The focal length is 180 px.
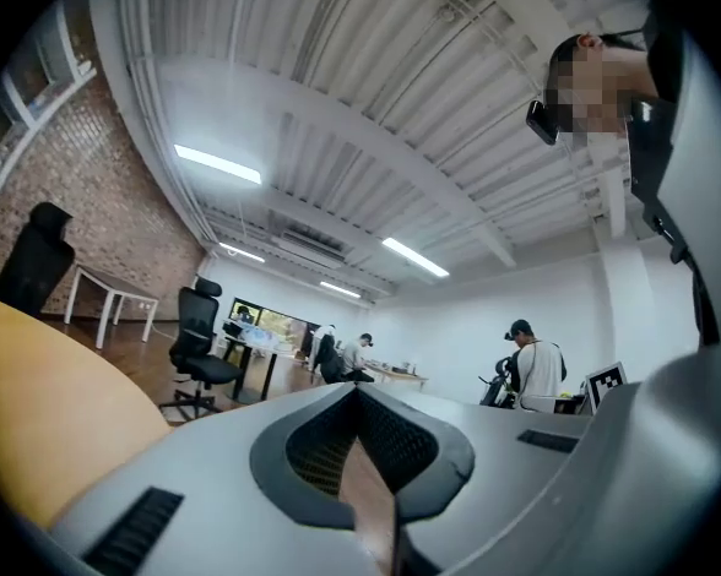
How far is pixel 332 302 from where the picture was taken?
5737 mm

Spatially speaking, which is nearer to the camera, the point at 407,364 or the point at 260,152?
the point at 260,152

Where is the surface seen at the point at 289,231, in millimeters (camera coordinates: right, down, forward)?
(-1396, -1129, 3465)

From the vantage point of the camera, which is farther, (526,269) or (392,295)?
(392,295)

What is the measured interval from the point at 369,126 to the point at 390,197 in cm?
104.2

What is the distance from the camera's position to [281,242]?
356.4cm

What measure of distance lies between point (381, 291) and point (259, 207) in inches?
143.41

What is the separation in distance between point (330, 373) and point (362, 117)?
9.468ft

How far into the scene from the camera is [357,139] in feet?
4.379

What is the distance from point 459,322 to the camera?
10.225 feet

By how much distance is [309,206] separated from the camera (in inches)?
108.83

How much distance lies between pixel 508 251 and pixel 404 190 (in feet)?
5.660

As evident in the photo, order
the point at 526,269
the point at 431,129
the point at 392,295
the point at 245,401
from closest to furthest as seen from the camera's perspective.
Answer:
the point at 431,129, the point at 245,401, the point at 526,269, the point at 392,295

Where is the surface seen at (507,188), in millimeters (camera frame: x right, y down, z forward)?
(1580, -1077, 1553)

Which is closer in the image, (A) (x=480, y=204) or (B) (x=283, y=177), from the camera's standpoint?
(A) (x=480, y=204)

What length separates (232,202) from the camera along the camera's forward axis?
309.4 centimetres

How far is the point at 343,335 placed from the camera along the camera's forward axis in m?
5.818

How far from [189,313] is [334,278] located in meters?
4.359

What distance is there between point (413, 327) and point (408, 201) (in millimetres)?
2808

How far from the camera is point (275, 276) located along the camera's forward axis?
5.113 m

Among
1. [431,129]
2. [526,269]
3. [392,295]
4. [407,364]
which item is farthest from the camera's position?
[392,295]

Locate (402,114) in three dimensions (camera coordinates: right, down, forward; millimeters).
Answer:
(365, -1503, 1237)

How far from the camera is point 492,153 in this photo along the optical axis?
1.309m
